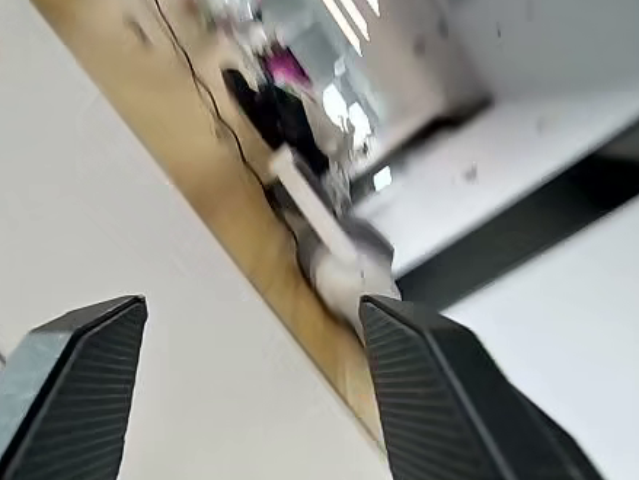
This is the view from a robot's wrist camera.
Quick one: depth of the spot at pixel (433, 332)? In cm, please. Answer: Depth: 7.6 cm.
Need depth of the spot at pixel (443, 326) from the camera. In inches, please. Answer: Estimated at 3.1 in.
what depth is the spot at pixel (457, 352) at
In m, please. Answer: About 0.071 m from the camera.
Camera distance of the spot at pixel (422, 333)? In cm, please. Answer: That's 7.5 cm.
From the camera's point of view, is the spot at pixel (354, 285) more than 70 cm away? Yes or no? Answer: No.
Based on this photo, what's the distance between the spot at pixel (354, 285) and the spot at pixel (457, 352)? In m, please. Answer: They're about 0.447 m apart.
